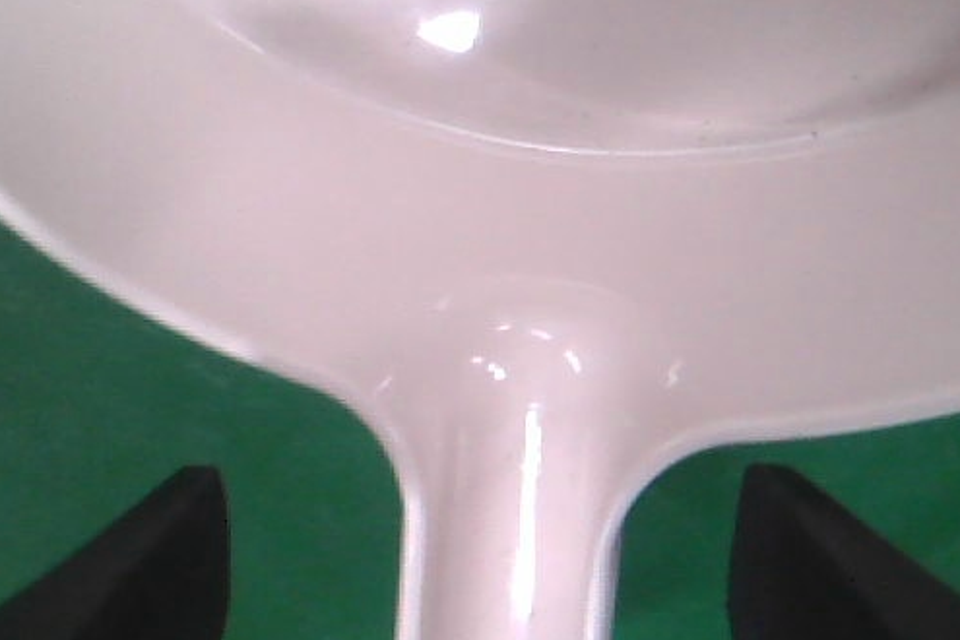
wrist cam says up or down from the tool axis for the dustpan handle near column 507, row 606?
down
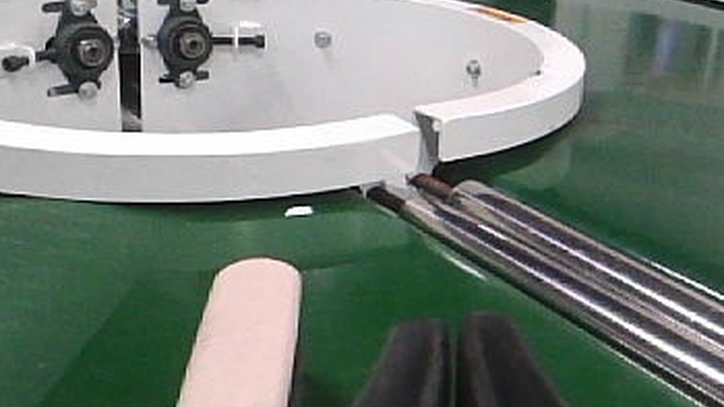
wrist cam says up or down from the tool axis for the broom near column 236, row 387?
down
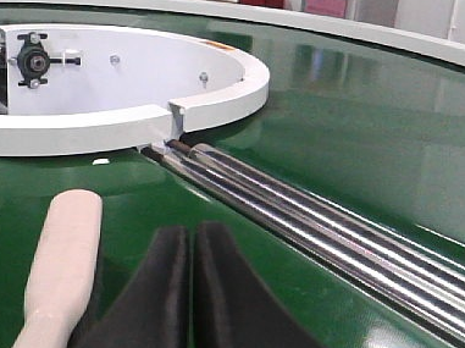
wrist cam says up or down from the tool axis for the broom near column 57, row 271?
down
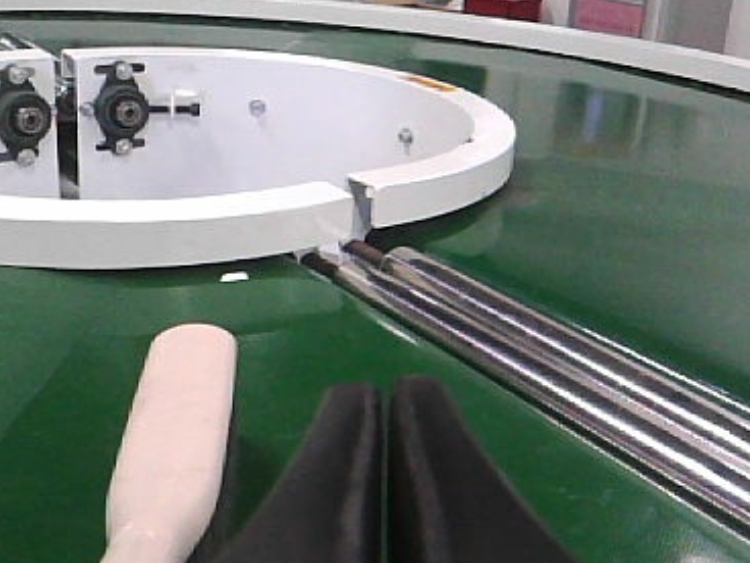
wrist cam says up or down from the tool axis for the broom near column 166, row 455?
down
